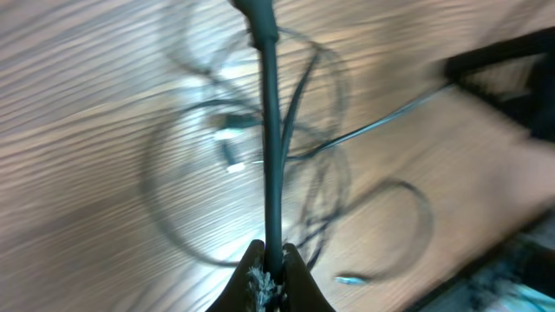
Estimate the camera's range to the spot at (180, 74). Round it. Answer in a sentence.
The spot at (180, 74) sits about 0.25m away.

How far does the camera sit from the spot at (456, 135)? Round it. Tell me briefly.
0.38m from the camera.

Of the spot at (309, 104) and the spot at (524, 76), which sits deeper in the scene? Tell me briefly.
Farther: the spot at (309, 104)

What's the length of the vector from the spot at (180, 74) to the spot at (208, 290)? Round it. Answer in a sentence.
The distance is about 0.21m.

